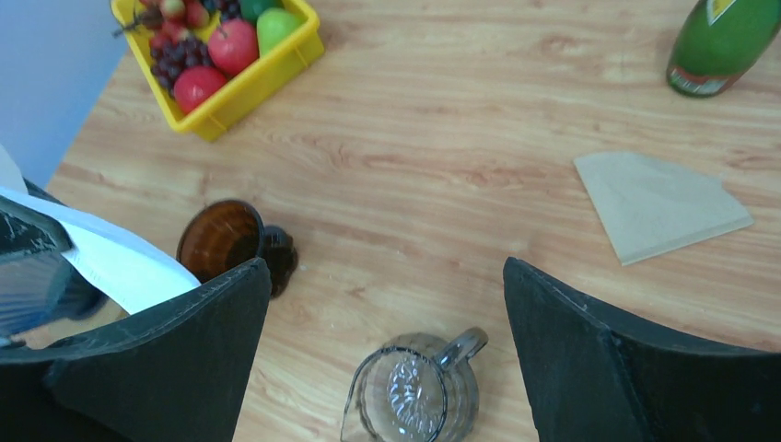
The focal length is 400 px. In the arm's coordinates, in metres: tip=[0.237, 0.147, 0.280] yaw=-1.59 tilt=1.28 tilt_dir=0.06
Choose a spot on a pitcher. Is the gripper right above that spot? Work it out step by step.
Pitcher: at (413, 398)
Going straight down, the gripper lands at: (456, 338)
Error right in the picture ≈ -0.025 m
Error up in the picture ≈ -0.051 m
Picture right, in the arm's axes = (cos(yaw), sin(yaw)) = (cos(-1.59), sin(-1.59)) = (-0.019, -1.000)
Picture up, in the arm's axes = (-sin(yaw), cos(yaw)) = (1.000, -0.019)
Move = error right · picture right + error up · picture up = -0.025 · (-0.019, -1.000) + (-0.051) · (1.000, -0.019) = (-0.051, 0.026) m
New position = tip + move = (0.237, 0.147) + (-0.051, 0.026) = (0.186, 0.173) m
Length of the move = √((-0.051)² + 0.026²) = 0.057 m
Lined up (within 0.02 m)? 0.057 ≥ 0.02, so no
